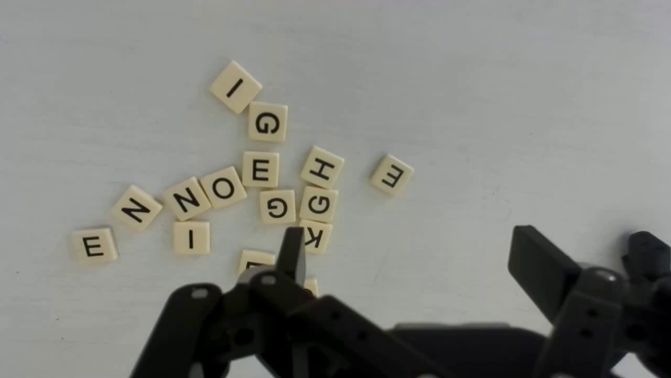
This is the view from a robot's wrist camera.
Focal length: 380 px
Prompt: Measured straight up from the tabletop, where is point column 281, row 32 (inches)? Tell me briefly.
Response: It's 0.0 inches up.

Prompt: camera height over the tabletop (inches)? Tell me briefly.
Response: It's 7.8 inches up.

